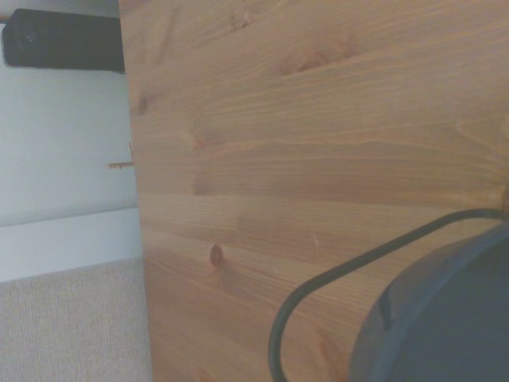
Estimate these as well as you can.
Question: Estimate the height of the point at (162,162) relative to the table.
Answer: 0.0 inches.

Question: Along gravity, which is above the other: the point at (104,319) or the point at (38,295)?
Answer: The point at (38,295).

